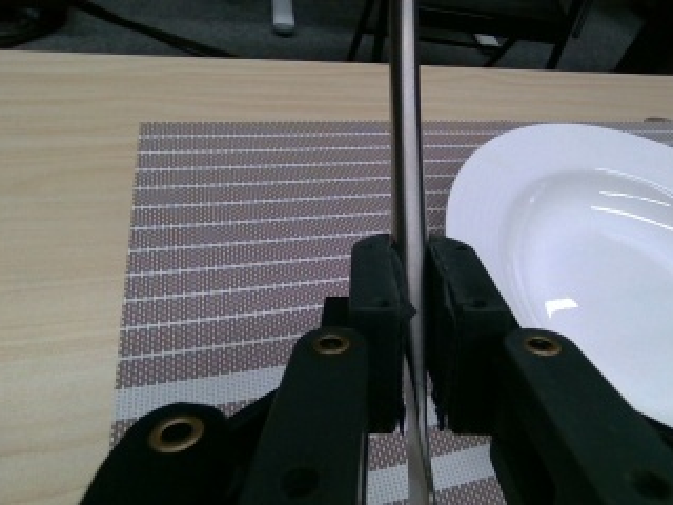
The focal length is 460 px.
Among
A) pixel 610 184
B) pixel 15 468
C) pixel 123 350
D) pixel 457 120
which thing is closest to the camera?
pixel 15 468

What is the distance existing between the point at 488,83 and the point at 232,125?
0.198m

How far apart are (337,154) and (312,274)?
86 millimetres

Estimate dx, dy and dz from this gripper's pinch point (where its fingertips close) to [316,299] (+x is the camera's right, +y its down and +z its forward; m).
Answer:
(-0.028, 0.015, 0.092)

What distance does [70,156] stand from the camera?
236 mm

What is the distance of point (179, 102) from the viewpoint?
273 millimetres

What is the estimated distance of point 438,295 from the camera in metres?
0.088

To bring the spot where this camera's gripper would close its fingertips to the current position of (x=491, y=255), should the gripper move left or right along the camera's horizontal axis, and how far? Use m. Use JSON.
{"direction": "right", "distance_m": 0.048}

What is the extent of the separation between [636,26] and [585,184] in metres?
2.375

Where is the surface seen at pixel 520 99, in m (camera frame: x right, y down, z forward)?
(0.138, -0.114, 0.330)

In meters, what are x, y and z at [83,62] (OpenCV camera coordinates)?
(-0.152, -0.114, 0.283)

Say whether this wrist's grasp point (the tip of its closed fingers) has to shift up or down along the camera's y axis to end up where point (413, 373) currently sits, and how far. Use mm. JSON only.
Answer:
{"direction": "down", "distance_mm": 17}

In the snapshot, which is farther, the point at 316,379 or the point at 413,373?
the point at 413,373

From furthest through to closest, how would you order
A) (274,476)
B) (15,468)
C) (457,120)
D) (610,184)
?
(457,120) > (610,184) > (15,468) > (274,476)

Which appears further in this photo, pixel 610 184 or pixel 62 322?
pixel 610 184

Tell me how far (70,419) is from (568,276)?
0.219 metres

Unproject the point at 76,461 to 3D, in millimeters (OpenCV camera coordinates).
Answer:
(-85, 69, 155)

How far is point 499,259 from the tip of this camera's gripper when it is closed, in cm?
9.8

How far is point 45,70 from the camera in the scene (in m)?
0.273

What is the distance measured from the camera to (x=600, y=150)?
0.810ft

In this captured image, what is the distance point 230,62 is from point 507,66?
151.6 centimetres

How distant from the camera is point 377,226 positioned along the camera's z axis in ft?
0.768

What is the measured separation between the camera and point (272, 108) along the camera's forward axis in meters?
0.282

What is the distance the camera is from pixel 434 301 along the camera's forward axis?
92 mm

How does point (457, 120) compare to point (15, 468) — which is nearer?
point (15, 468)

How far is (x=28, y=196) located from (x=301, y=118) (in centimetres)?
14.6

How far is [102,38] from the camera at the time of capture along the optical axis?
1372mm
